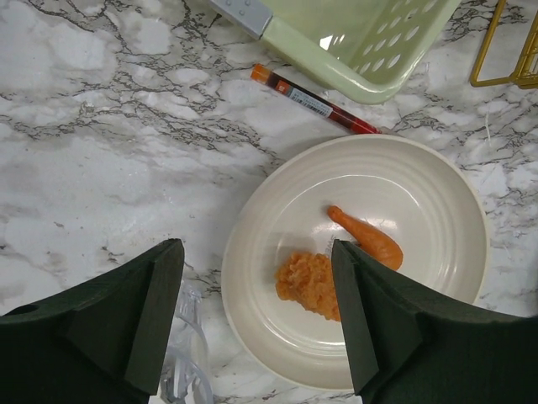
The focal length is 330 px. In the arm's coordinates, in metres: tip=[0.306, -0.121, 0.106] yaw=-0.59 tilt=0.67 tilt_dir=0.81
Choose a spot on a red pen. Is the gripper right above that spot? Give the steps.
Red pen: at (262, 75)
Where the gripper would land: (246, 213)
Gap right in the image ≈ 0.012 m
Gap up in the image ≈ 0.088 m
Image right, in the arm's axes = (cos(yaw), sin(yaw)) = (cos(-0.59), sin(-0.59)) = (0.831, -0.556)
Image up, in the arm's axes = (-sin(yaw), cos(yaw)) = (0.556, 0.831)
Move = gap right · image right + gap up · image up = 0.012 · (0.831, -0.556) + 0.088 · (0.556, 0.831) = (0.059, 0.066) m
New position = tip + move = (0.306, -0.121) + (0.059, 0.066) = (0.365, -0.055) m
Length of the move = √(0.059² + 0.066²) = 0.089 m
Lined up (within 0.02 m)? 0.089 ≥ 0.02, so no
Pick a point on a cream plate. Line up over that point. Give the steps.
Cream plate: at (389, 181)
Where the gripper would land: (246, 213)
Gap right in the image ≈ 0.110 m
Gap up in the image ≈ 0.016 m
Image right, in the arm's axes = (cos(yaw), sin(yaw)) = (cos(-0.59), sin(-0.59)) = (0.831, -0.556)
Image up, in the arm's axes = (-sin(yaw), cos(yaw)) = (0.556, 0.831)
Move = gap right · image right + gap up · image up = 0.110 · (0.831, -0.556) + 0.016 · (0.556, 0.831) = (0.100, -0.048) m
New position = tip + move = (0.306, -0.121) + (0.100, -0.048) = (0.406, -0.169) m
Length of the move = √(0.100² + (-0.048)²) = 0.111 m
Already lined up (within 0.02 m)? 0.111 ≥ 0.02, so no
